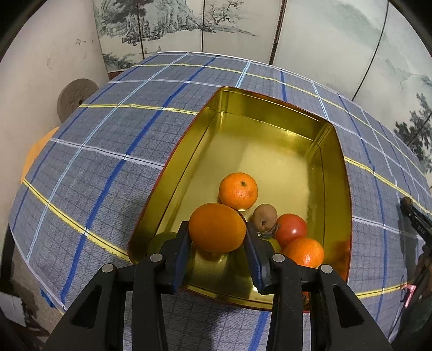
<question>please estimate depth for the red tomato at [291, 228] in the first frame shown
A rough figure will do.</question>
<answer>131 millimetres</answer>
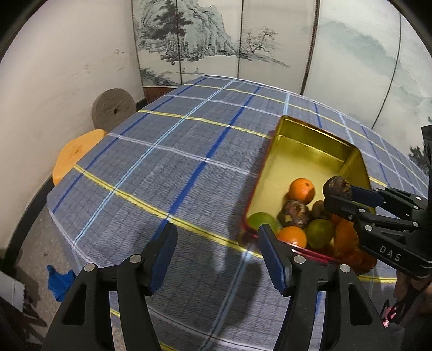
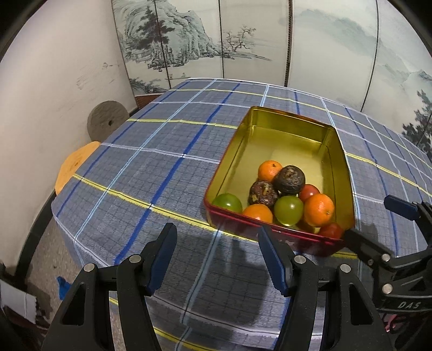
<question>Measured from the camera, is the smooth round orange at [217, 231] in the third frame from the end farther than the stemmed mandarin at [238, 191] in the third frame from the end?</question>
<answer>No</answer>
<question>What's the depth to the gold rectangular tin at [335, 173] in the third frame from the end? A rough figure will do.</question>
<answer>165 millimetres</answer>
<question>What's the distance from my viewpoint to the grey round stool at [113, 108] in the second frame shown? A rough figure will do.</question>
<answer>1149 millimetres</answer>
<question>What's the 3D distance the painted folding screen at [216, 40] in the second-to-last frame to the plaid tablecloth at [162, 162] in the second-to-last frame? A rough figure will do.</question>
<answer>1116 millimetres</answer>
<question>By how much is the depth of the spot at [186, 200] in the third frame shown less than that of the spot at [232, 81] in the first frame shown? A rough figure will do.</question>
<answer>87 millimetres</answer>
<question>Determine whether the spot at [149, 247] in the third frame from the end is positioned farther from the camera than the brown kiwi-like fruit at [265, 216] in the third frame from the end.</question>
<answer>No</answer>
